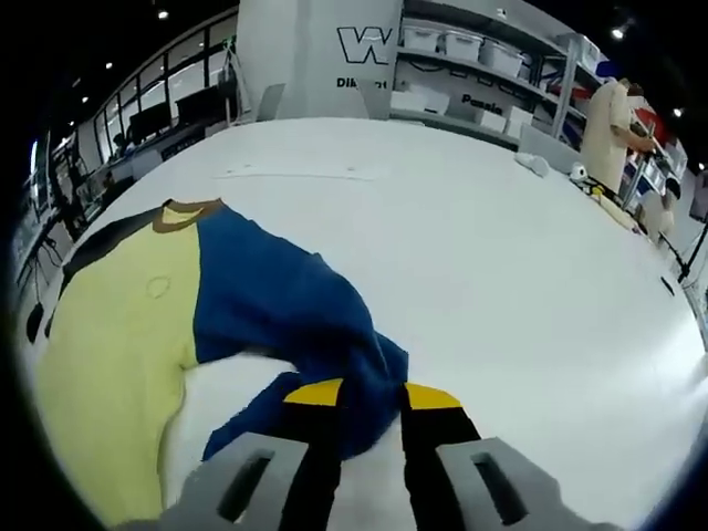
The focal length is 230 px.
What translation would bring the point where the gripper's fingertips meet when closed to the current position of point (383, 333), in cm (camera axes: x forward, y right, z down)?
(2.9, 0.0, -1.7)

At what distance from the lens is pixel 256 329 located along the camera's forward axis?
141 millimetres

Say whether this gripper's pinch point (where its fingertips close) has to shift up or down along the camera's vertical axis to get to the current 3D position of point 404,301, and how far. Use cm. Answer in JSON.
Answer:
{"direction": "up", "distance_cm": 3.7}

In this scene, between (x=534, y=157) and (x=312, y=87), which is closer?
(x=534, y=157)

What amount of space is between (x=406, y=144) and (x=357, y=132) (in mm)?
161

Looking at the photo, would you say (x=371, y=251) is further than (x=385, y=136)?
No

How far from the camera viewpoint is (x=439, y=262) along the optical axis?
0.21m

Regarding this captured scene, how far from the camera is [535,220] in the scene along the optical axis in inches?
11.75

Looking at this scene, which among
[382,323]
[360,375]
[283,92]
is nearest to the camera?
[360,375]

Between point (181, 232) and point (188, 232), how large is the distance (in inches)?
0.50

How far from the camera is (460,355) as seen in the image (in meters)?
0.15

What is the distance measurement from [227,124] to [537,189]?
266.7cm

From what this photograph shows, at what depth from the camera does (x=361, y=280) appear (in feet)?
0.62

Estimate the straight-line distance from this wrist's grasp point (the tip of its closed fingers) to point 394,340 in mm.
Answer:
30

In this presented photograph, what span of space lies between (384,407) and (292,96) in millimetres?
2757

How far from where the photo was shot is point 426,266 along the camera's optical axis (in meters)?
0.21

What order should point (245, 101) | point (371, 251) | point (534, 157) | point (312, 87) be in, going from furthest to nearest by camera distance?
point (312, 87), point (245, 101), point (534, 157), point (371, 251)

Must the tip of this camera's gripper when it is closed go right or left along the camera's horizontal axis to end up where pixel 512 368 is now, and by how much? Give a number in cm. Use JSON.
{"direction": "right", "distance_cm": 9.6}

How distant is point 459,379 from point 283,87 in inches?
86.63

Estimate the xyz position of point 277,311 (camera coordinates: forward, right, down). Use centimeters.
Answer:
(14.1, -5.8, 2.2)

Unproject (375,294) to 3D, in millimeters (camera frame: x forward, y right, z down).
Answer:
(180, 7, 14)

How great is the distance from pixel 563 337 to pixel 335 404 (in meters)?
0.21

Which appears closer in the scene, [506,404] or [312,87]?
[506,404]

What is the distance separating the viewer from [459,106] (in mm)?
1778

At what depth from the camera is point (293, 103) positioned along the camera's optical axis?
190.4cm

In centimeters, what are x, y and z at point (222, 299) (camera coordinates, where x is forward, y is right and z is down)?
(15.9, -11.4, 1.8)

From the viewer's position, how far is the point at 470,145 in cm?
60.6
